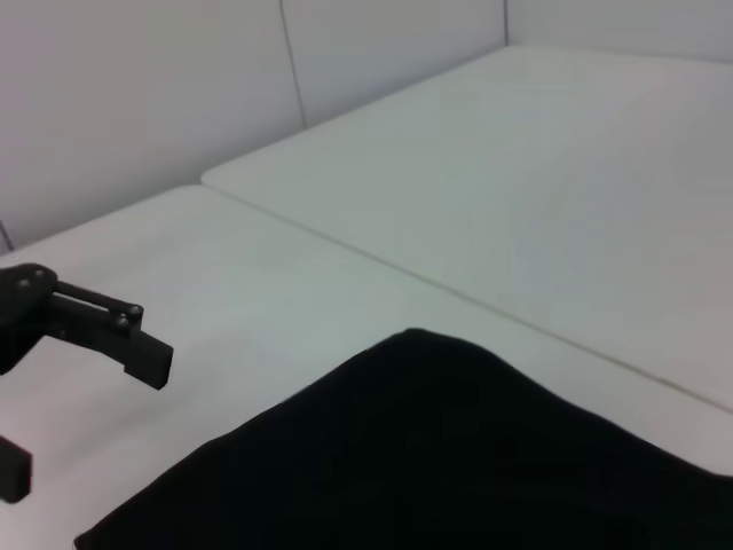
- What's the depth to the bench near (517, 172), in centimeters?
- 70.8 cm
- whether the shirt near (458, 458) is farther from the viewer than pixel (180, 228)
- no
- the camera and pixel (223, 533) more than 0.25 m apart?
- yes
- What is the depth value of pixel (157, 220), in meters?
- 0.739 m
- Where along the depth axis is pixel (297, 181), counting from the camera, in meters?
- 0.778 m
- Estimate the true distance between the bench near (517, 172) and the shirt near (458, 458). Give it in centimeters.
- 40.7 cm
